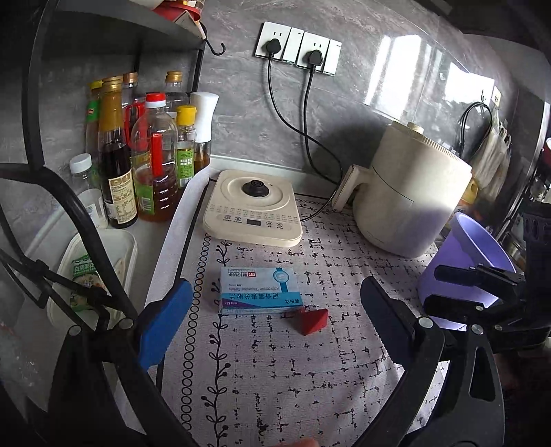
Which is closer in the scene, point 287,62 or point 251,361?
point 251,361

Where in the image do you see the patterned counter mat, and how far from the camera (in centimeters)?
(310, 378), 19.4 centimeters

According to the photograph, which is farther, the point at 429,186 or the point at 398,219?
the point at 398,219

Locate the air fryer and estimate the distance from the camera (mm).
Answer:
(410, 193), 330 mm

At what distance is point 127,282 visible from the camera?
21.5 centimetres

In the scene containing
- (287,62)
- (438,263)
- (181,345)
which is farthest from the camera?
(287,62)

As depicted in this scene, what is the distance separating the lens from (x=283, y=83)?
1.283ft

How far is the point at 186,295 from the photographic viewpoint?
102mm

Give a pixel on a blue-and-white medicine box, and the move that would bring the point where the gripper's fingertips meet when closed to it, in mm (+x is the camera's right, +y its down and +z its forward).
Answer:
[259,290], offset (-19, 53, 128)

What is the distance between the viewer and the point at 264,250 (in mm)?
350

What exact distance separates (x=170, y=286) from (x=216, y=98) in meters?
0.34

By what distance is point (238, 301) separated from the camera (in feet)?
0.78

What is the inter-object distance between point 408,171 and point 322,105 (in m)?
0.24

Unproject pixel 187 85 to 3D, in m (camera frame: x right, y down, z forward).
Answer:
(-0.189, -0.293, 0.361)

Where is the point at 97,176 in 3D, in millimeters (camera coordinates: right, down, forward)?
(-277, -70, 240)

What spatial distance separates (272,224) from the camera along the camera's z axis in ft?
1.19

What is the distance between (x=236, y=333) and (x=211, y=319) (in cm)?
3.5

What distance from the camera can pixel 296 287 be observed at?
276 millimetres

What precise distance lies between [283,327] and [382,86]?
0.55 meters

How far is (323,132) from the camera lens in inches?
18.37
